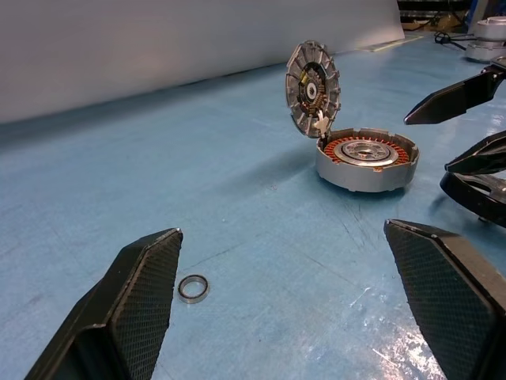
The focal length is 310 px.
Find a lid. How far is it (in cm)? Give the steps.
Pixel: (311, 82)
Endpoints: (312, 40), (312, 138)
Apparent span = 138 − 40 = 98 px
Physical span ≈ 9.0 cm
Distance from the camera = focal length × physical span ÷ apparent span = 310 × 9.0 ÷ 98 = 28.5 cm
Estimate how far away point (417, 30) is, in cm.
117.0
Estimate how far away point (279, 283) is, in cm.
20.0
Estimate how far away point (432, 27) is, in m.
1.144
